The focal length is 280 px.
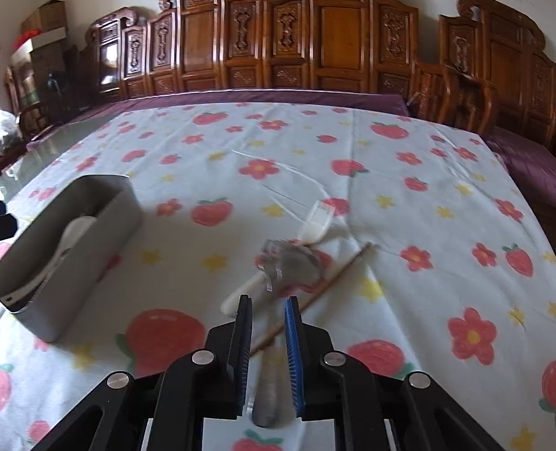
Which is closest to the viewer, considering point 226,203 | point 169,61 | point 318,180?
point 226,203

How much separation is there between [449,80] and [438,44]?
0.63m

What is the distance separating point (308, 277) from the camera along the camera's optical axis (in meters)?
0.23

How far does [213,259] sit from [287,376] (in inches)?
5.29

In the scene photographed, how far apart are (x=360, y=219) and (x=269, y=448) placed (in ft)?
0.79

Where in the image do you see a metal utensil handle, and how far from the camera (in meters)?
[267, 397], 0.162 meters

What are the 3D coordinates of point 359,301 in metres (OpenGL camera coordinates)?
(0.069, -0.063, -0.220)

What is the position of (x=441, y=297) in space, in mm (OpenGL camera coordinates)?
(150, -64, -215)

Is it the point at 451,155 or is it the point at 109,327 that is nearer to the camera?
the point at 109,327

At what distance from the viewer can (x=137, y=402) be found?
0.06m

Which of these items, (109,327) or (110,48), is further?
(110,48)

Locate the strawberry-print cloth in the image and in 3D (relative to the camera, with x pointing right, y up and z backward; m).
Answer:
[403, 204], at (0.154, 0.027, -0.315)

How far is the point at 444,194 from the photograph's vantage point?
1.087 feet

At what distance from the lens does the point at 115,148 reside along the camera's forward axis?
0.51m

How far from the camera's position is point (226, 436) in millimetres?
141

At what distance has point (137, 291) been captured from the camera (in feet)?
0.77

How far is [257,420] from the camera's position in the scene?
0.491 feet

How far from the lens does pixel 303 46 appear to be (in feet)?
3.47

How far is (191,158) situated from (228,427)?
1.276 ft
